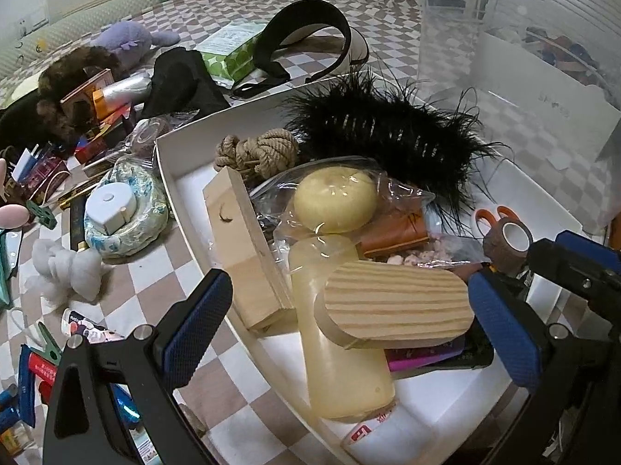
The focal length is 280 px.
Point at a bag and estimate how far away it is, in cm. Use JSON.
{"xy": [336, 199], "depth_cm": 18.5}
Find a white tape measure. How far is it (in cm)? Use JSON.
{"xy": [110, 206], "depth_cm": 17.4}
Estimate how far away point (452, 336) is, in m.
0.13
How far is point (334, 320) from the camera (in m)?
0.12
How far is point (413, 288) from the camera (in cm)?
14.4
